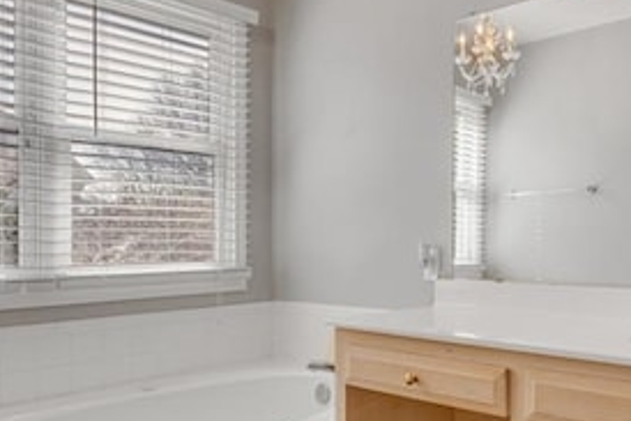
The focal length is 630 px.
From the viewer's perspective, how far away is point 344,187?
9.29 ft

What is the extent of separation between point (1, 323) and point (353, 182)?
137 centimetres

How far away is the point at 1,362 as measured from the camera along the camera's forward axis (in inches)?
97.1

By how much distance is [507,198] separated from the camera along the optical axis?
221 cm

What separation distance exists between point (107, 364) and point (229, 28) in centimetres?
155

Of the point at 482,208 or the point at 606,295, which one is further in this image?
the point at 482,208

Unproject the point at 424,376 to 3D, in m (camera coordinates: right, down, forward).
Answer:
(0.33, 0.48, 1.79)

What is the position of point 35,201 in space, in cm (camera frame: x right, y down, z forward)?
(-96, -3, 256)

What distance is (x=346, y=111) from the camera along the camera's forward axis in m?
2.83

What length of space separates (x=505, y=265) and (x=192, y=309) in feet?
4.66

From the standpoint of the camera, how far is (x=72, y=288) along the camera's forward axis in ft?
8.57

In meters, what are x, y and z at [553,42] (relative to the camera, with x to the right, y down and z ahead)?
(0.83, -0.58, 2.08)

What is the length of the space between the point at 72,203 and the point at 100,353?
58 centimetres

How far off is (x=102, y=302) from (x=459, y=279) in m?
1.39

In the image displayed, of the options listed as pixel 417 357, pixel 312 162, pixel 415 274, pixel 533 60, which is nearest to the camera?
pixel 417 357

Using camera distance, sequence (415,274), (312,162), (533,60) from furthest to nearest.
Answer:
1. (312,162)
2. (415,274)
3. (533,60)

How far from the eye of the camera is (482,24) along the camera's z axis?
2.30 meters

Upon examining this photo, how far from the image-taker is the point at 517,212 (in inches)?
85.6

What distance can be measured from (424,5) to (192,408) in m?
1.86

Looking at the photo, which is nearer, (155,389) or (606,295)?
(606,295)

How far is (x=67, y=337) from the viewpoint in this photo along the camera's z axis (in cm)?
261

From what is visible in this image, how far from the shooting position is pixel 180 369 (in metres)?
2.88

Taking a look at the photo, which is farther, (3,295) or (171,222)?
(171,222)
